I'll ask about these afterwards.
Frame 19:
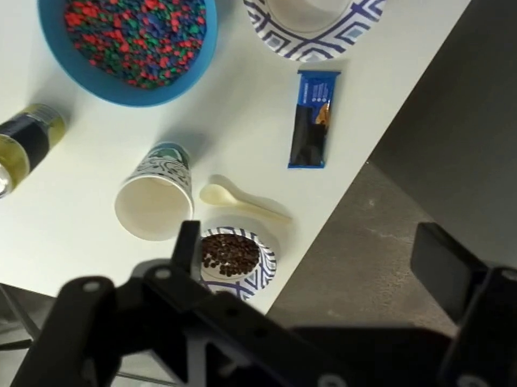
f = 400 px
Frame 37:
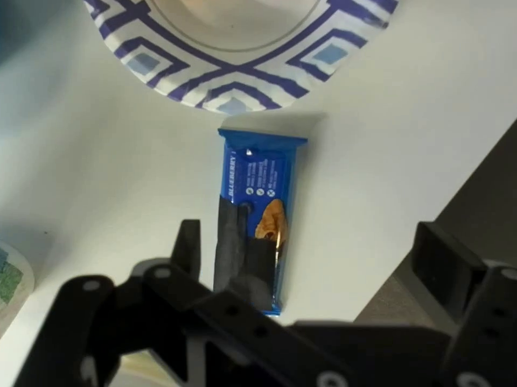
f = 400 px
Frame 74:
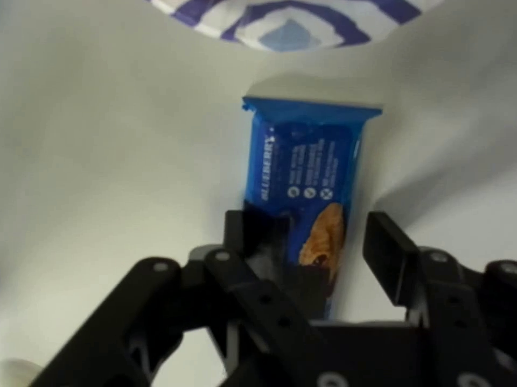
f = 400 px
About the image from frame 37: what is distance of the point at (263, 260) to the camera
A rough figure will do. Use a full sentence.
The range from the camera to the point at (263, 260) is 250 millimetres.
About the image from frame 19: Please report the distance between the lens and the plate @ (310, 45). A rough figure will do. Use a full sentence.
Judging by eye, the plate @ (310, 45) is 440 millimetres from the camera.
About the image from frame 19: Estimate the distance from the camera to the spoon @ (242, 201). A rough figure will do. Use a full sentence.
The depth of the spoon @ (242, 201) is 569 millimetres.
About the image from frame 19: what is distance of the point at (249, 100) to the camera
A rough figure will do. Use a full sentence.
Measured from the camera, the point at (249, 100) is 493 millimetres away.
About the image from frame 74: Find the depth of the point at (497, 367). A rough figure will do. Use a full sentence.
Measured from the camera, the point at (497, 367) is 76 millimetres away.
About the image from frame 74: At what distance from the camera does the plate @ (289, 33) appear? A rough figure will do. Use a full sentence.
The plate @ (289, 33) has a depth from the camera of 109 millimetres.
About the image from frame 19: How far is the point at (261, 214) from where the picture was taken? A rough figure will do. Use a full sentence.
The point at (261, 214) lies at roughly 584 millimetres from the camera.
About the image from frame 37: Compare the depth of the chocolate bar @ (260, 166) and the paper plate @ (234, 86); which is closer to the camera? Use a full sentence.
The chocolate bar @ (260, 166) and the paper plate @ (234, 86) differ in depth, and the closer of them is the paper plate.
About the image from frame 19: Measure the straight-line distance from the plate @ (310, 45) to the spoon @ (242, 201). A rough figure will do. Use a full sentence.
Between the plate @ (310, 45) and the spoon @ (242, 201), the distance is 232 millimetres.
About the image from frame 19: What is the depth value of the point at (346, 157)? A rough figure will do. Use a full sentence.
The depth of the point at (346, 157) is 545 millimetres.
